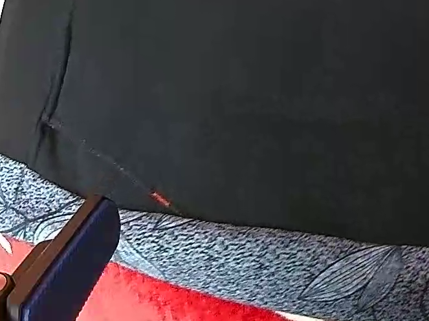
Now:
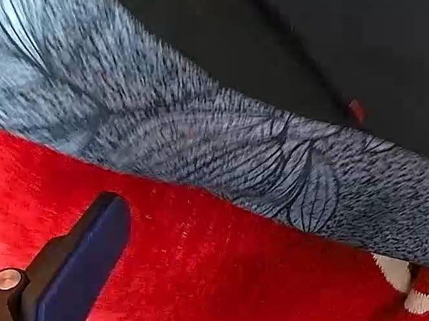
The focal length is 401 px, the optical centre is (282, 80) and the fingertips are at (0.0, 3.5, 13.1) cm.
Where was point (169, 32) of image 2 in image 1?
[48, 175]
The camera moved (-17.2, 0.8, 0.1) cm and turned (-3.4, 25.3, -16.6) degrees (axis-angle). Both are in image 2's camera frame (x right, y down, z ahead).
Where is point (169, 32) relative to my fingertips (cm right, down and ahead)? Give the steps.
In image 1: (48, 175)
Lens distortion: too large to triangulate
Depth ≈ 11.4 cm
Right of the camera = (x − centre x) × depth ÷ focal length = (169 − 282) × 11.4 ÷ 401 = -3.2 cm
Down from the camera = (y − centre y) × depth ÷ focal length = (32 − 80) × 11.4 ÷ 401 = -1.4 cm
Offset = (right, down, depth) − fingertips = (-3.2, -1.4, 11.4) − (0.0, 3.5, 13.1) = (-3.2, -4.9, -1.7) cm
Between the fingers? no
